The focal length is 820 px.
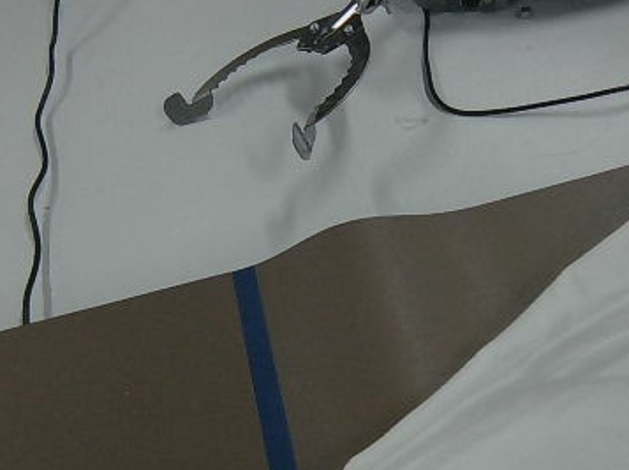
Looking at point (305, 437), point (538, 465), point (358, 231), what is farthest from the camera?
point (358, 231)

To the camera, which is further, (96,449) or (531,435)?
(96,449)

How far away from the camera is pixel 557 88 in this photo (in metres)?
0.55

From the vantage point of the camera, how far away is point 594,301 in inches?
12.25

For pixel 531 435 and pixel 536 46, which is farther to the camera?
pixel 536 46

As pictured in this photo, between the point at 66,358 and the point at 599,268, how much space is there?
217mm

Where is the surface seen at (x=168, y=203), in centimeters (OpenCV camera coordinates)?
(-9.4, -2.0, 53.8)

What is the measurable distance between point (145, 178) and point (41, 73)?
15.9cm

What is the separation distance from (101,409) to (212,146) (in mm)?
276

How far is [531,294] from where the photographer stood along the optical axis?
0.32 metres

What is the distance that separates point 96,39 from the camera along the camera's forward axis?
66.8 centimetres

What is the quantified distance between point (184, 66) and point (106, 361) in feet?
1.12

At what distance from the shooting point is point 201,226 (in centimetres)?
52.1

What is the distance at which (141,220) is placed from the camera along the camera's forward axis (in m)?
0.53

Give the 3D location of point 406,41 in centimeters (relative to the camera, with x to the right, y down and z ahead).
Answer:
(6.7, -14.0, 60.6)

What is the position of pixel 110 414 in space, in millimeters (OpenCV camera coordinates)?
(-79, 70, 319)

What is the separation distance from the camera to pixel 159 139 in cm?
58.0

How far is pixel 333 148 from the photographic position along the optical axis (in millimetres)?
547

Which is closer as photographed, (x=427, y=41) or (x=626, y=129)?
(x=626, y=129)

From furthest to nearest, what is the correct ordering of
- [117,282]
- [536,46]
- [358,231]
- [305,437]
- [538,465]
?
[536,46] → [117,282] → [358,231] → [305,437] → [538,465]

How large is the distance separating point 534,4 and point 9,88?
0.40m

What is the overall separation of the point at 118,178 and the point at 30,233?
0.219 feet

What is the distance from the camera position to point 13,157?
0.59 meters
